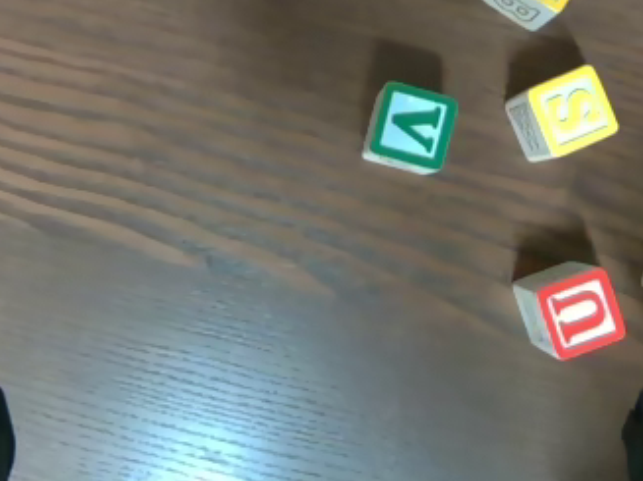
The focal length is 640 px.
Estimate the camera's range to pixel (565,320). 261 millimetres
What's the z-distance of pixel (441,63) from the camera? 285 millimetres
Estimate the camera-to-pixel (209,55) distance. 281 millimetres
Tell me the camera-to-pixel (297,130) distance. 284 millimetres
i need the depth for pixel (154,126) 282 millimetres
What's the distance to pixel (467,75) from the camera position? 285 millimetres
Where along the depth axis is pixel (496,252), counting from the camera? 289 millimetres
